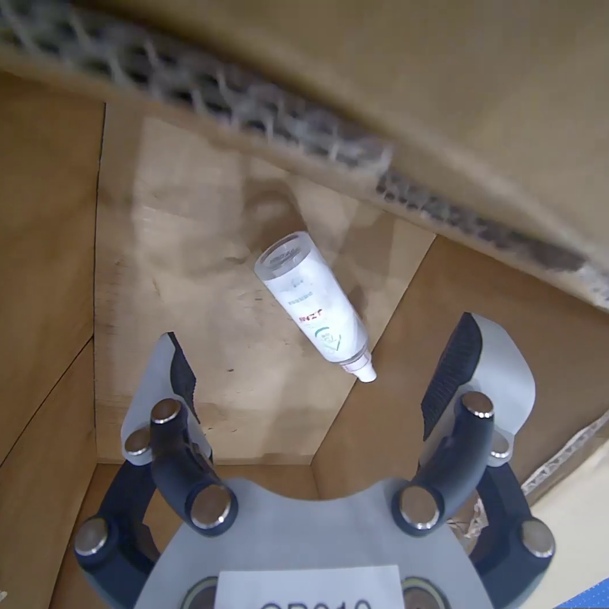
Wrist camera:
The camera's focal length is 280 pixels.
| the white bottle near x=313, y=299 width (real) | 3.8 centimeters |
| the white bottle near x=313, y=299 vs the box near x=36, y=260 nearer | the box |
